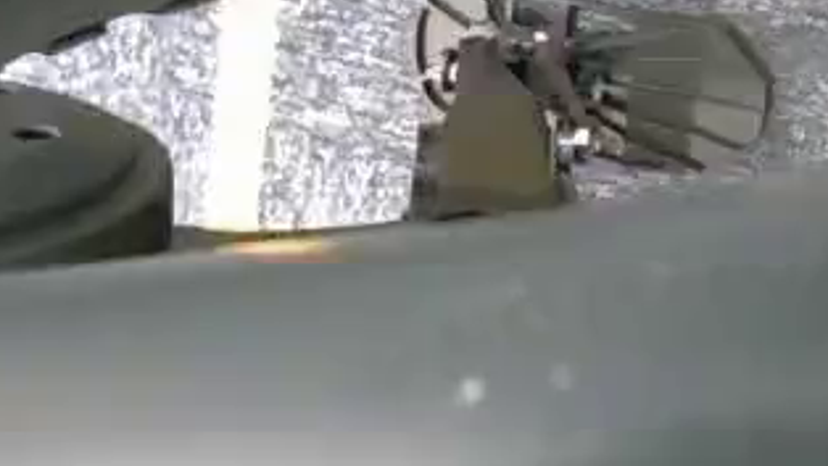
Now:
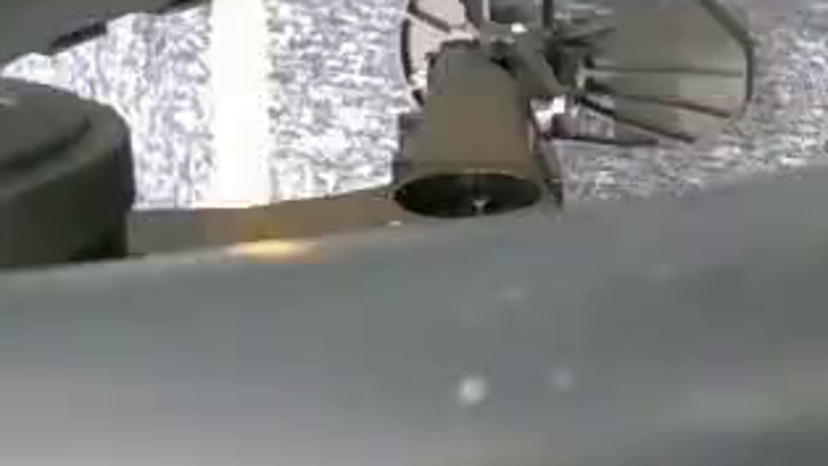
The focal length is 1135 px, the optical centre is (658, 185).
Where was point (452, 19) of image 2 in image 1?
[472, 14]
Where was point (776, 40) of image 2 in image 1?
[798, 80]
